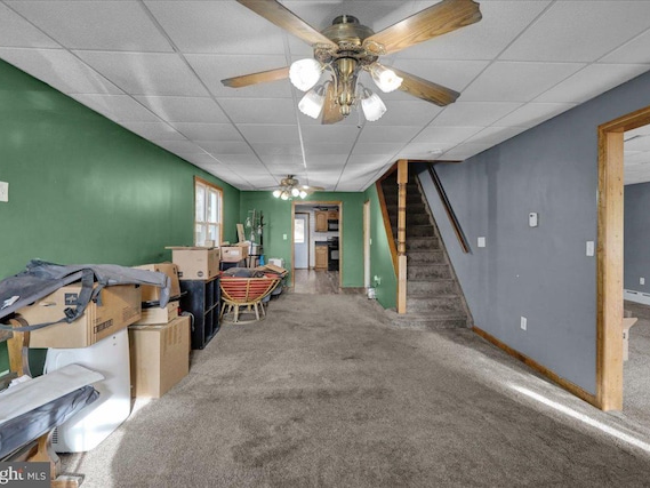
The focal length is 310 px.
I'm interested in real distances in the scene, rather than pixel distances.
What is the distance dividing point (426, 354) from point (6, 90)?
3918 millimetres

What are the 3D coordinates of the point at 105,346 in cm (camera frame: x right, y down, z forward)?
(-134, 63, 196)

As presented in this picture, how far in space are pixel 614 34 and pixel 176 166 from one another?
4379 millimetres

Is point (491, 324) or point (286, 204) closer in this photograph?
point (491, 324)

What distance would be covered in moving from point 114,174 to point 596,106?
4.11 metres

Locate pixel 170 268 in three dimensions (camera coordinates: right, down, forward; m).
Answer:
(-1.62, 0.26, 3.34)

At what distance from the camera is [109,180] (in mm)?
2902

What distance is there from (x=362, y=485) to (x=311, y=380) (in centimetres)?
120

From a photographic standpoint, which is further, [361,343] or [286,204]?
[286,204]

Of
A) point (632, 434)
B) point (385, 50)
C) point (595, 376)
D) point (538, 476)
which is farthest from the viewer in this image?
point (595, 376)

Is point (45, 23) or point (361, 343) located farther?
point (361, 343)

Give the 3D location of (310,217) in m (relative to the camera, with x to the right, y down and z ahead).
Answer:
(-0.52, -0.98, 11.64)

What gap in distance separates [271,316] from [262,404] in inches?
102

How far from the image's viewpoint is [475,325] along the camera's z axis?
161 inches

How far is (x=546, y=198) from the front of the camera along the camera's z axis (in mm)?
2792

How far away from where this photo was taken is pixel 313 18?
153 centimetres

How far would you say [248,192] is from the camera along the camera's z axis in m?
7.50

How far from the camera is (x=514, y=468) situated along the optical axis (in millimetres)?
1659

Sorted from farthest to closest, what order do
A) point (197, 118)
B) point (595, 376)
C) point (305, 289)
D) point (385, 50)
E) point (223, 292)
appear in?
point (305, 289) > point (223, 292) > point (197, 118) > point (595, 376) > point (385, 50)

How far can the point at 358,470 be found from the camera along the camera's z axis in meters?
1.67

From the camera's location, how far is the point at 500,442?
186 cm

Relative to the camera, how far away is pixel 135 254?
3319 mm

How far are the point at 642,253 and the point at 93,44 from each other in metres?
8.52
